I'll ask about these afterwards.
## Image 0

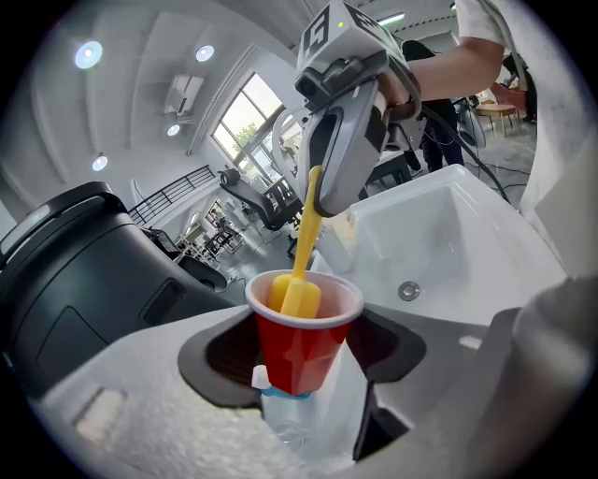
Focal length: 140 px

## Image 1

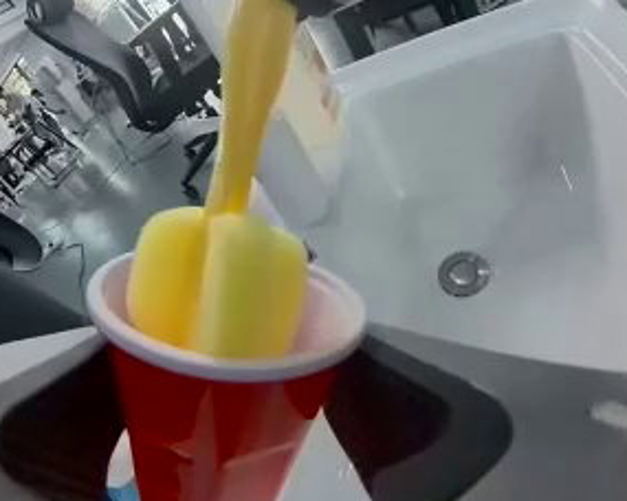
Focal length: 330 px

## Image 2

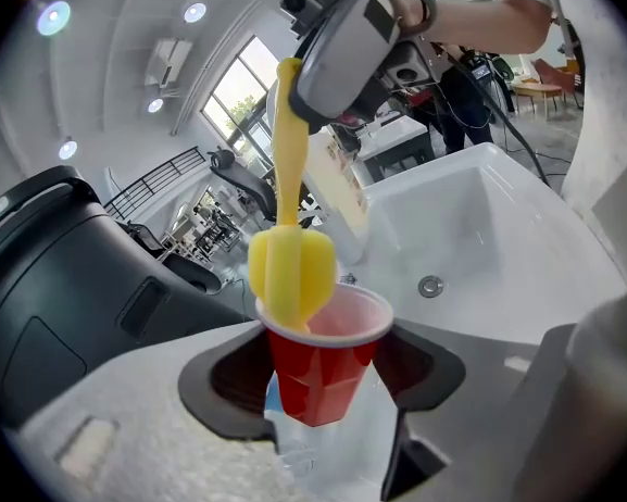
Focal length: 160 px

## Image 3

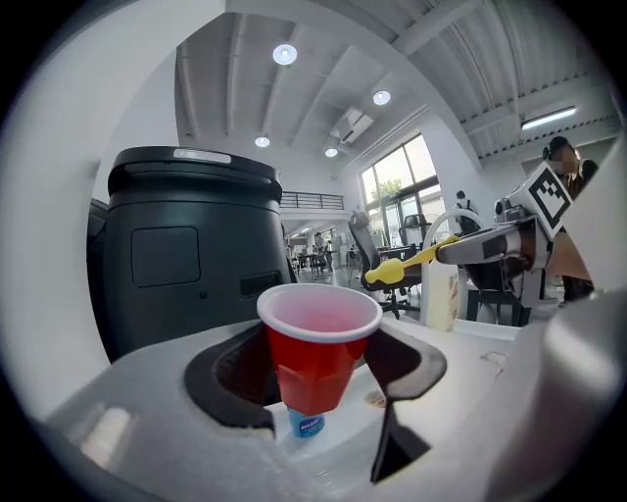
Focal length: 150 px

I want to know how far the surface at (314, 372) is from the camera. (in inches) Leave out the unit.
3.0
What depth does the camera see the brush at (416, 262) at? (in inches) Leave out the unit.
7.3
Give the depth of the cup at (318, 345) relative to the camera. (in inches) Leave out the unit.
2.7
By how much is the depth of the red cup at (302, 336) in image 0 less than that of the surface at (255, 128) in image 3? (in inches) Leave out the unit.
160.1
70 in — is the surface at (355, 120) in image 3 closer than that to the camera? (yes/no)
No
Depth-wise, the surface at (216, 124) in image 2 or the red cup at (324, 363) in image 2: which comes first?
red cup at (324, 363) in image 2
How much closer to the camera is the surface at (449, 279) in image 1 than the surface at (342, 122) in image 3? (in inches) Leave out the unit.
147.4
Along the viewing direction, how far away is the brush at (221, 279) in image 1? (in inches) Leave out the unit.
2.4
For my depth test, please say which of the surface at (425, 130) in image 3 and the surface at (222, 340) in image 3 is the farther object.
surface at (425, 130) in image 3
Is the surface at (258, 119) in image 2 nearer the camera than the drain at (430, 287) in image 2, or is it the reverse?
drain at (430, 287) in image 2
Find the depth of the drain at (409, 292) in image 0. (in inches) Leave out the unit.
12.5
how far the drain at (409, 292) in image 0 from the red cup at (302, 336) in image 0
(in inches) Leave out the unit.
15.8
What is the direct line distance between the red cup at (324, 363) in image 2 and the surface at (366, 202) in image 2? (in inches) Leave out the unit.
14.8
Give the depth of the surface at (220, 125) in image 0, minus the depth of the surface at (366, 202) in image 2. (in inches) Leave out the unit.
148.8
